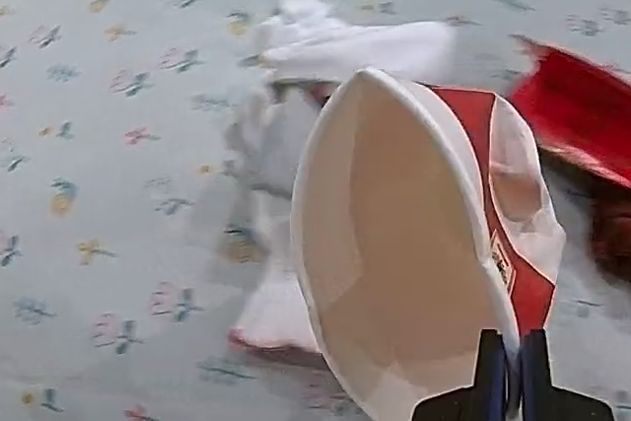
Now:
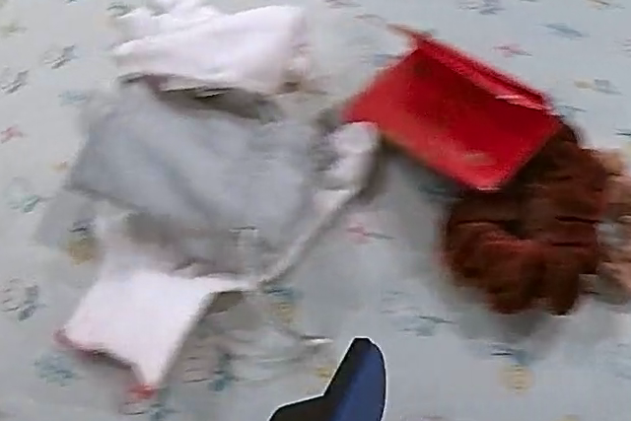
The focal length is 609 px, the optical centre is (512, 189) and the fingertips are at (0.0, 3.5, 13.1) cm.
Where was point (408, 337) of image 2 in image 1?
[570, 320]
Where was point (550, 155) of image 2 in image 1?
out of view
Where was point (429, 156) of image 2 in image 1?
[575, 160]
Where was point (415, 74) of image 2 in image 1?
[547, 87]
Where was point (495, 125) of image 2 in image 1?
out of view
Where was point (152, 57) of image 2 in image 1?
[315, 64]
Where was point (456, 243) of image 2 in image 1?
[606, 235]
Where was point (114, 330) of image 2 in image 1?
[297, 327]
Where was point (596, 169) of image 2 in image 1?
out of view
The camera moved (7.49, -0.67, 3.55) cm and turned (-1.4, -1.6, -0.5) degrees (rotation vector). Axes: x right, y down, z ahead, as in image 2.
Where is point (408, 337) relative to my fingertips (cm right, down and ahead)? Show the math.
In image 1: (570, 320)
Lens distortion: small
With the camera's turn undone = (570, 320) rotated by (1.4, 1.6, 0.5) degrees = (586, 305)
Parallax in x = 586 - 408 = 178 px
Pixels from centre = 586 - 512 = 74 px
Depth = (focal length * move right - pixels from centre * move ahead) / parallax = (609 * 7.49 - 74 * 3.55) / 178 = (4561.41 - 262.7) / 178 = 4298.71 / 178 = 24.2 cm
Right of the camera ~ -4.3 cm
Down from the camera ~ 6.1 cm
Offset = (right, down, depth) - fingertips = (-4.3, 6.1, 24.2) - (0.0, 3.5, 13.1) = (-4.3, 2.6, 11.1) cm
Between the fingers? no
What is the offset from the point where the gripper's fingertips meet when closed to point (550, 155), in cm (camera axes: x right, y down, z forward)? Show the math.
In image 1: out of view, so can't triangulate
Depth by eye ~ 25.4 cm
Right of the camera = (x - centre x) * depth / focal length = (550 - 512) * 25.4 / 609 = 1.6 cm
Down from the camera = (y - centre y) * depth / focal length = (155 - 189) * 25.4 / 609 = -1.4 cm
Offset = (right, down, depth) - fingertips = (1.6, -1.4, 25.4) - (0.0, 3.5, 13.1) = (1.6, -4.9, 12.3) cm
Between the fingers? no
